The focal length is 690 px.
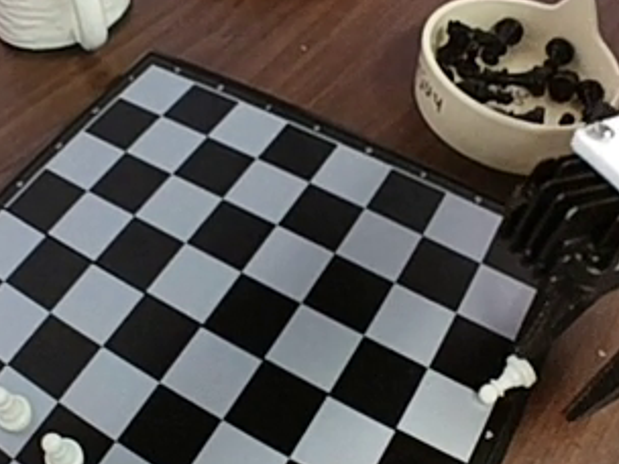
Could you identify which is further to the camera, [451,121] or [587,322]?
[451,121]

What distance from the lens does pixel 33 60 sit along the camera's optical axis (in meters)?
0.42

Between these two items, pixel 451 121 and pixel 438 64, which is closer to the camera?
pixel 451 121

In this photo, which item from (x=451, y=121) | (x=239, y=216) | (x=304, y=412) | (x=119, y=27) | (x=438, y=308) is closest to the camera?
(x=304, y=412)

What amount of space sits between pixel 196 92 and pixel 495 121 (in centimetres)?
16.8

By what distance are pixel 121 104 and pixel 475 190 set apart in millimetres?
203

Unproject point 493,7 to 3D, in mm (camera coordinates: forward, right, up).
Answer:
(424, 121, 148)

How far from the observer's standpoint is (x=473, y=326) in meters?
0.30

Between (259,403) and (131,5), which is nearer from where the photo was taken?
(259,403)

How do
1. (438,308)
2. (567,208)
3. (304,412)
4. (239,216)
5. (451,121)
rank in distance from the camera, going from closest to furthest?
(567,208)
(304,412)
(438,308)
(239,216)
(451,121)

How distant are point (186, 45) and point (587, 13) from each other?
0.26m

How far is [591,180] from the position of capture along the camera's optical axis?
167 mm

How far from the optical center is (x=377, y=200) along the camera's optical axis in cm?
34.1

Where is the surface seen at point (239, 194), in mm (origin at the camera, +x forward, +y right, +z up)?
(340, -35, 19)

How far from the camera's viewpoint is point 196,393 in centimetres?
27.6

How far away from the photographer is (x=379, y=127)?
0.40 meters

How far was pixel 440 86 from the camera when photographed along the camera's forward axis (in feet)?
1.22

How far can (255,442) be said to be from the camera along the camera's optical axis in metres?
0.27

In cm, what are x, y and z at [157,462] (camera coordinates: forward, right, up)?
(25.7, -6.0, -9.2)

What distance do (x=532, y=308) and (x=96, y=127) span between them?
0.25 meters

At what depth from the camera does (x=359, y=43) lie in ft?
1.45

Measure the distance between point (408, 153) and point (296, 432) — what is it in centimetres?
18.1

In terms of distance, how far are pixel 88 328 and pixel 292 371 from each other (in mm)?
92
